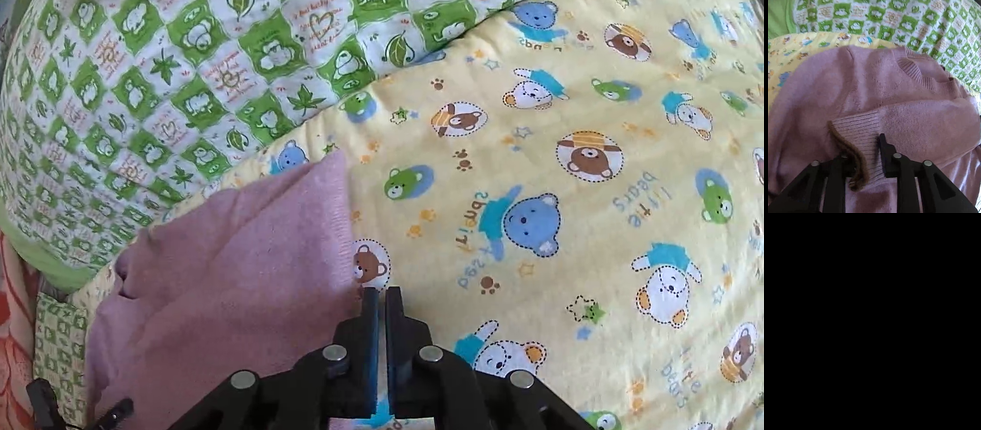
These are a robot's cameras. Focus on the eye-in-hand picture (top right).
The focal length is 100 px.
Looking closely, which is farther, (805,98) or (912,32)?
(912,32)

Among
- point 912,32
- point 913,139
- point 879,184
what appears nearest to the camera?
point 879,184

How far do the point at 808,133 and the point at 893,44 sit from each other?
285 mm

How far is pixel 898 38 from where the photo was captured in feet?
0.728

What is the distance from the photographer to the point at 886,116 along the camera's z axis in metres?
0.137

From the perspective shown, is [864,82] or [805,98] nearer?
[805,98]

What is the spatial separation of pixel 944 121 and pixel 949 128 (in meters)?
0.020

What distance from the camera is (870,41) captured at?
23.5 centimetres

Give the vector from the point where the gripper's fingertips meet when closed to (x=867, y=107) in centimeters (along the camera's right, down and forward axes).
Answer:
(-0.4, -3.7, 1.0)

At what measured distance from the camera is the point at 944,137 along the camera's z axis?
0.146 meters

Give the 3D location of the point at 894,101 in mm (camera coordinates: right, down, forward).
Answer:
(30, -7, 153)

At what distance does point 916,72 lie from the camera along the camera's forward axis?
0.192 metres

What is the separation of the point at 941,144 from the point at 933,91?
110mm

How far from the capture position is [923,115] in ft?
0.503

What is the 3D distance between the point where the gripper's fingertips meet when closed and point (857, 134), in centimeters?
2.2

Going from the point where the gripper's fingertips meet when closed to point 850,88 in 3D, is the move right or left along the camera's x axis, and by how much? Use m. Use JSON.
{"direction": "left", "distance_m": 0.030}

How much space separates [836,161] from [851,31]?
316 millimetres

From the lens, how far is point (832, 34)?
23.4cm

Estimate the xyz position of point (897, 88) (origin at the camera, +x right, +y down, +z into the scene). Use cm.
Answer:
(3.9, -3.0, 16.6)

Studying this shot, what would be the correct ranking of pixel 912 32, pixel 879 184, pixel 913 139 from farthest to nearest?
pixel 912 32 → pixel 913 139 → pixel 879 184

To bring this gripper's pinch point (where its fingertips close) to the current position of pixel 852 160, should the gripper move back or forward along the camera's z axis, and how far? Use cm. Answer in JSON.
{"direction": "back", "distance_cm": 4.8}

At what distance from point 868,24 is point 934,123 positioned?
0.924 feet

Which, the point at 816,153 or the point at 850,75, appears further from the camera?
the point at 850,75

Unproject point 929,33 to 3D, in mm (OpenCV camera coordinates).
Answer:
(139, -182, 172)

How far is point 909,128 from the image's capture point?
0.454 ft

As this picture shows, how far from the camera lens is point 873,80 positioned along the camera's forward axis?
157 millimetres

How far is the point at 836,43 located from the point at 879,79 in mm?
184
